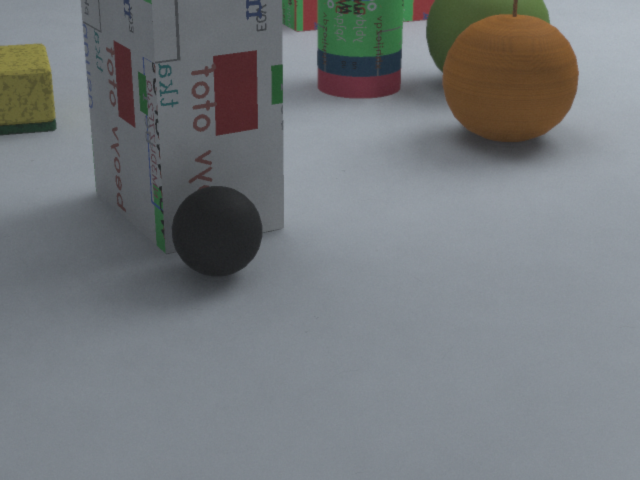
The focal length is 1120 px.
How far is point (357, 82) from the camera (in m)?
0.75
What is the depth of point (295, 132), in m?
0.69
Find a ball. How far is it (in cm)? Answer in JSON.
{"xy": [217, 231], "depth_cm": 47.2}
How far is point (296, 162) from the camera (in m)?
0.64
